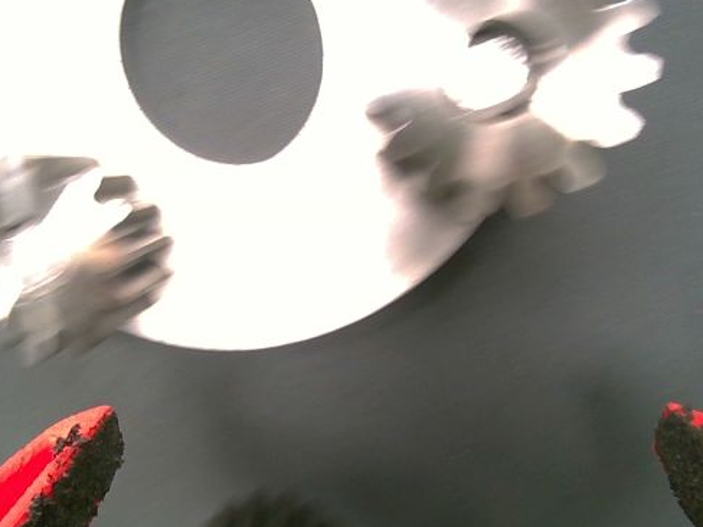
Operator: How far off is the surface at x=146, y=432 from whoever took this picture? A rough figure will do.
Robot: Roughly 6 inches from the viewpoint.
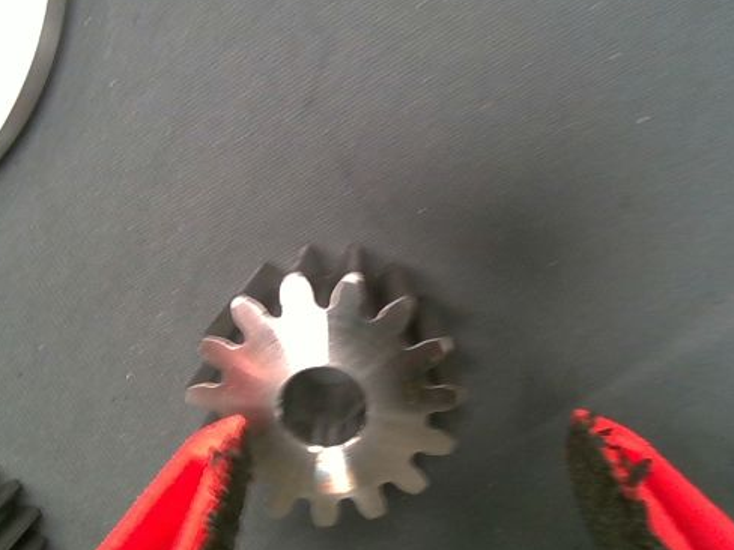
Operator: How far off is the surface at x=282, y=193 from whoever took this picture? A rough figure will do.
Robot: Roughly 5 inches from the viewpoint.
